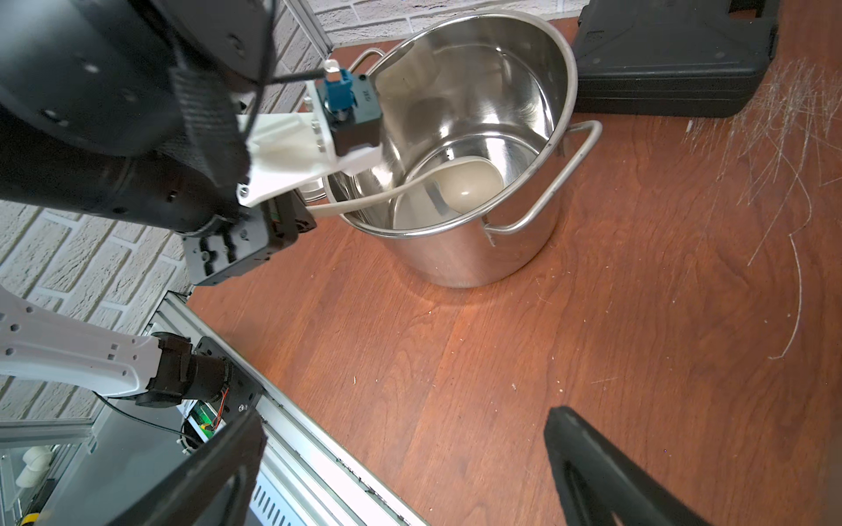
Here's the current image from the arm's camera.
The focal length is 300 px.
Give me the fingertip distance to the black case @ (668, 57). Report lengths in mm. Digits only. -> 449
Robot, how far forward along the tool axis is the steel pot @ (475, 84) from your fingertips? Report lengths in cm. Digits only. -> 39.5
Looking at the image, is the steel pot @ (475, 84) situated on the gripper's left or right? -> right
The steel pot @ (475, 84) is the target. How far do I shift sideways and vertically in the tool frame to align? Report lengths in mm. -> right 89 / up 106
